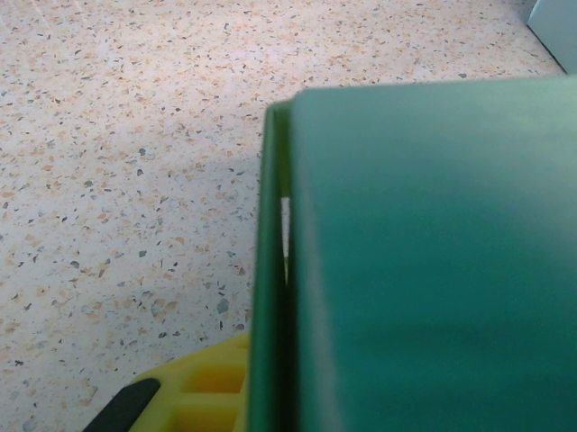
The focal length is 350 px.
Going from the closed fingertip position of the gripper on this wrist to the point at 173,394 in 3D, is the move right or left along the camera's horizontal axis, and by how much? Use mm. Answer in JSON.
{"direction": "left", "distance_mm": 21}

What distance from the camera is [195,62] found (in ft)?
0.635

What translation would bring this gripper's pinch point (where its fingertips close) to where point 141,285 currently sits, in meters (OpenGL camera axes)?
(-0.055, 0.008, -0.036)

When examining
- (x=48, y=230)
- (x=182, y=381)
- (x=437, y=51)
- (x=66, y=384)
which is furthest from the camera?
(x=437, y=51)

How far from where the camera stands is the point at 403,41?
203mm

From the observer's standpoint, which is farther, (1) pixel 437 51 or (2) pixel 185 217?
(1) pixel 437 51

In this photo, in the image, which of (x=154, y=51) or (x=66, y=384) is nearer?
(x=66, y=384)

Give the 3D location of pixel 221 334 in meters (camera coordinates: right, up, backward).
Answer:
(-0.023, -0.041, -0.121)

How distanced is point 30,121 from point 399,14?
0.711 feet

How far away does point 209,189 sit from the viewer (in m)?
0.151

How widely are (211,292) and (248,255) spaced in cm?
1.9

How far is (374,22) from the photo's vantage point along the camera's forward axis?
0.695ft

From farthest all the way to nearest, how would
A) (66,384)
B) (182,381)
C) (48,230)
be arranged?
(48,230)
(66,384)
(182,381)

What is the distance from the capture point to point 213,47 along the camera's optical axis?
200 millimetres

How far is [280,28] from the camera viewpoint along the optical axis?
0.688 feet

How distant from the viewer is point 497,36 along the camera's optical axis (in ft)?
0.673

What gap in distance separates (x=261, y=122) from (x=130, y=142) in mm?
63

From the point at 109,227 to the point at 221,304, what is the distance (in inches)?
2.28

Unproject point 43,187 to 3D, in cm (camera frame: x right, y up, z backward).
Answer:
(-10.7, 1.2, -15.2)

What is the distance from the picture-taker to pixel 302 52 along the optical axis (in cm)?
19.8

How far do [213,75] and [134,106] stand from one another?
44 mm

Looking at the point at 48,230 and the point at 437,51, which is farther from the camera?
the point at 437,51

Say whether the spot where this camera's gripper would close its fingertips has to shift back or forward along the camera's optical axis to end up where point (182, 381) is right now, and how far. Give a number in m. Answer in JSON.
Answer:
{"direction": "back", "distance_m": 0.030}

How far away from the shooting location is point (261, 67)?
19.1 cm

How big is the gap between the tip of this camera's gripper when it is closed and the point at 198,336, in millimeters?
43

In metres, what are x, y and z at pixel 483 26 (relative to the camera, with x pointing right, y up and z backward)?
(0.118, 0.114, -0.210)
